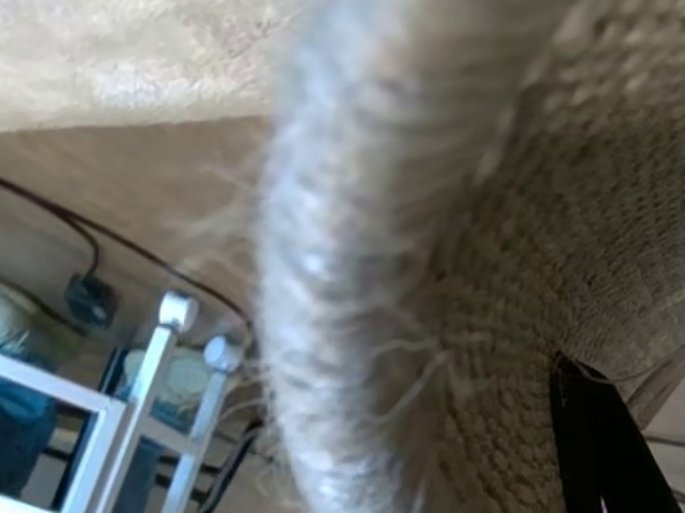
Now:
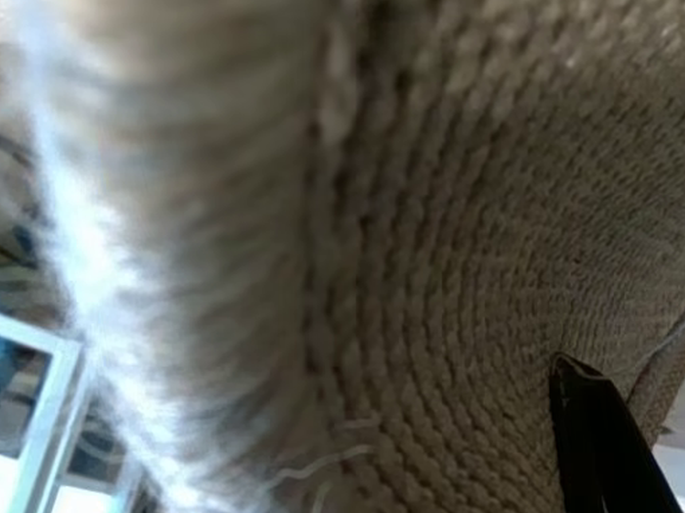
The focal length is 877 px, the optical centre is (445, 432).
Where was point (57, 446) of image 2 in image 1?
[98, 501]
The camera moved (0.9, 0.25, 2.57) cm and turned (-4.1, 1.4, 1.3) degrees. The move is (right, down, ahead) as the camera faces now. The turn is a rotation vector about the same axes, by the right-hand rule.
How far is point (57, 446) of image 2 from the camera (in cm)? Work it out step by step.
In image 1: (98, 501)
Lens distortion: small
Without the rotation = (98, 501) rotated by (4.1, -1.4, -1.3) degrees = (75, 447)
Parallax in x = 75 − 57 = 18 px
Pixels from centre = 75 − 445 = -370 px
Depth = (focal length × move right − pixels from centre × move ahead) / parallax = (877 × 0.9 − (-370) × 2.57) / 18 = (789.3 − (-950.9)) / 18 = 1740.2 / 18 = 96.7 cm
